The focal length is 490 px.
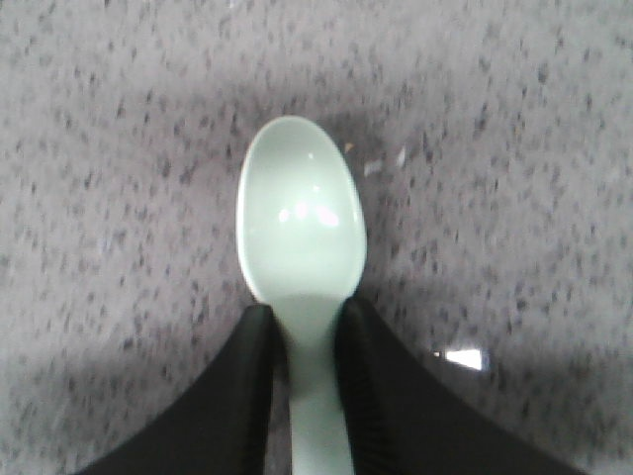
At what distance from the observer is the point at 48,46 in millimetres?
132

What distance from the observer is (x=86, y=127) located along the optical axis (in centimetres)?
13.0

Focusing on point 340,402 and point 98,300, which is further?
point 98,300

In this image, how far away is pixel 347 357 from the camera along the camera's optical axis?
95mm

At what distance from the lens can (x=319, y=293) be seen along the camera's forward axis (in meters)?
0.116

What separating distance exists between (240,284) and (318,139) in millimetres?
42

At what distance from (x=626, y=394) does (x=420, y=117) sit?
0.276ft

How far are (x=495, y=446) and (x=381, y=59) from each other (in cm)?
9.6

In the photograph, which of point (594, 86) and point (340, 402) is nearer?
point (340, 402)

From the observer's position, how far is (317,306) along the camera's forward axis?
0.116 meters

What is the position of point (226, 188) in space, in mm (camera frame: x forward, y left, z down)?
(127, 20, -7)

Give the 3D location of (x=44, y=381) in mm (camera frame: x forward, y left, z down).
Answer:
(126, 67, 42)

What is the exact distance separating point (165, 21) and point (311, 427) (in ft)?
0.358

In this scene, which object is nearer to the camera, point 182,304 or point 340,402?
point 340,402

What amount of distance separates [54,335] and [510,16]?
0.473 ft

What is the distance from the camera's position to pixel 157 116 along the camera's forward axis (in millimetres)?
130

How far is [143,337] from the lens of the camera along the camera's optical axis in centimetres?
12.6

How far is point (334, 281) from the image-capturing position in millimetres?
117

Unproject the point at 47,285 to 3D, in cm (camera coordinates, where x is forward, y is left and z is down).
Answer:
(12.8, 6.6, 1.8)

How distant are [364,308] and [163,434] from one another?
0.057 m

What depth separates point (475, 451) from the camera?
0.063 metres
